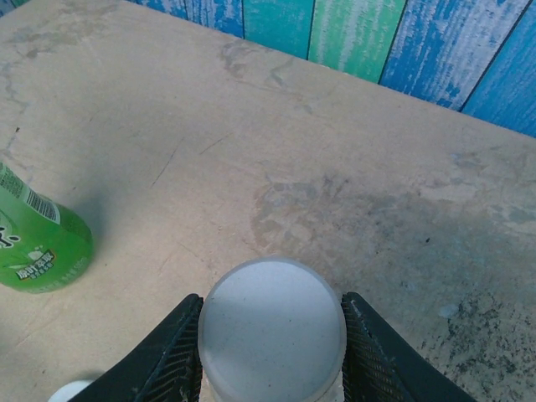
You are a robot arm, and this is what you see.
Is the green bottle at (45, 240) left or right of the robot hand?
Looks like left.
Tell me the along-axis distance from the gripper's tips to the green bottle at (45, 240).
Something like 10.8 centimeters.
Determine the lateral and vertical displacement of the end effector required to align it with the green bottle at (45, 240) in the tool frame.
Go 15.2 centimeters to the left and 5.2 centimeters down.
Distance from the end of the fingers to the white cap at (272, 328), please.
The white cap at (272, 328) is 1.2 centimeters away.
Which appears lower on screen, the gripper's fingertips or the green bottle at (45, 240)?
The gripper's fingertips are lower in the shot.
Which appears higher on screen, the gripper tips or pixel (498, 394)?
The gripper tips are higher in the picture.
